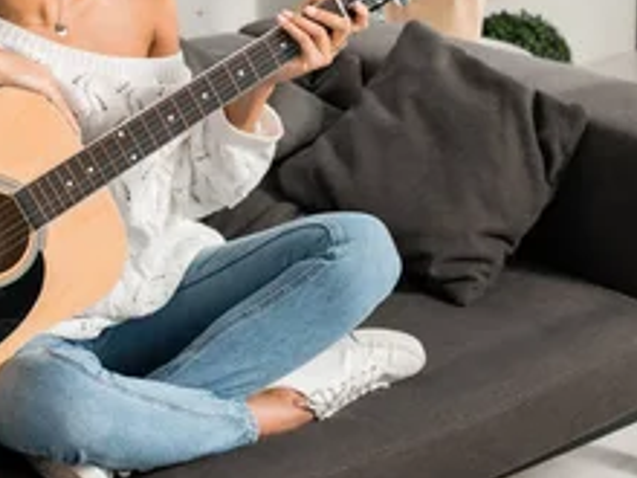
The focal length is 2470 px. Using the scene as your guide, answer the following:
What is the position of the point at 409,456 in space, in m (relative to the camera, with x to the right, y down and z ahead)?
(0.11, 0.25, 2.86)

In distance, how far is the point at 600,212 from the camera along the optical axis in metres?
3.25

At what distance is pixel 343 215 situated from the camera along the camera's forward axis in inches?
117

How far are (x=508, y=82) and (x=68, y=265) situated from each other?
0.76m

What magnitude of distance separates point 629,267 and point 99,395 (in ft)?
2.84

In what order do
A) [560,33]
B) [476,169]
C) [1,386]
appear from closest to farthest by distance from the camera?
[1,386], [476,169], [560,33]

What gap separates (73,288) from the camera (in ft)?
9.24

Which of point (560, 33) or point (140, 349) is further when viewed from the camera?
point (560, 33)

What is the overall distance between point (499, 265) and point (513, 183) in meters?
0.11

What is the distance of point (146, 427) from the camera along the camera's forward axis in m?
2.69

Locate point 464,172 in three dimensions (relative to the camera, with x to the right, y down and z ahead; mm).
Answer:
(191, -87, 3229)

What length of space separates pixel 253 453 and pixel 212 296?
249 millimetres

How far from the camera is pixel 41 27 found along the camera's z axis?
290cm

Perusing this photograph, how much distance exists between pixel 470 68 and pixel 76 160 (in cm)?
75

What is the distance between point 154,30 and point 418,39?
0.50m

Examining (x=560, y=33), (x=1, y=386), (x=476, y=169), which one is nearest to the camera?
(x=1, y=386)

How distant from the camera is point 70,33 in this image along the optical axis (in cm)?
294

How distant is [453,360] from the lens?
9.88ft

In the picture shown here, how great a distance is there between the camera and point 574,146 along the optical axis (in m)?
3.27

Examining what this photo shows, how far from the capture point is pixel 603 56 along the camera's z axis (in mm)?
5154

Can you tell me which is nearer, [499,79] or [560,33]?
[499,79]

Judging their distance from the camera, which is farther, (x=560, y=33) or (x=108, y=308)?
(x=560, y=33)

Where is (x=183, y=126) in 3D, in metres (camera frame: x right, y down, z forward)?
(-0.15, -0.13, 2.80)
